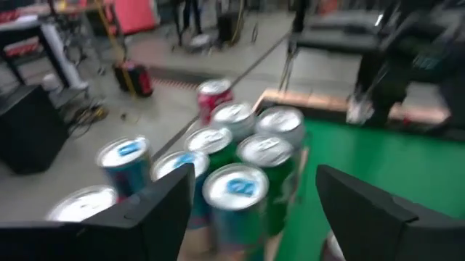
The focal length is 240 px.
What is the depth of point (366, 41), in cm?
94.8
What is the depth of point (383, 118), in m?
0.688
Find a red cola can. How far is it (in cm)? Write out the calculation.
Location: (213, 90)
Edges: (198, 103), (232, 99)
Apparent size = sqrt((232 - 198)^2 + (103 - 99)^2) = 34 px
True size ≈ 5.6 cm
Distance = focal length * true size / apparent size = 240 * 5.6 / 34 = 39.5 cm
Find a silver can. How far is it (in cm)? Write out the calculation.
Location: (236, 184)
Edges: (212, 210), (264, 212)
Apparent size = sqrt((264 - 212)^2 + (212 - 210)^2) = 52 px
True size ≈ 4.3 cm
Distance = focal length * true size / apparent size = 240 * 4.3 / 52 = 19.8 cm
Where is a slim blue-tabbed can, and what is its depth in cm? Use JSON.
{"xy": [123, 156], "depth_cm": 24.0}
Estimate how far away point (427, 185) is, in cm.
51.8
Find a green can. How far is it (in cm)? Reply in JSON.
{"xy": [265, 151], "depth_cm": 24.3}
